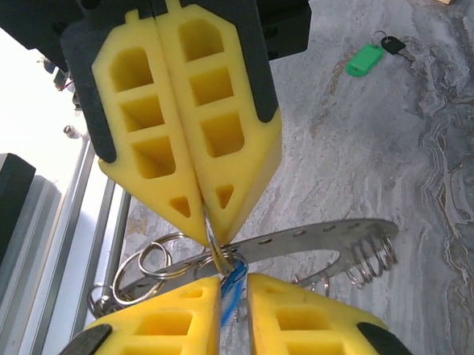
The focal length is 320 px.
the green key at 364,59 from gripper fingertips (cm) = 30.1
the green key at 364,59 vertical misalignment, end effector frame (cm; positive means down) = -3.9
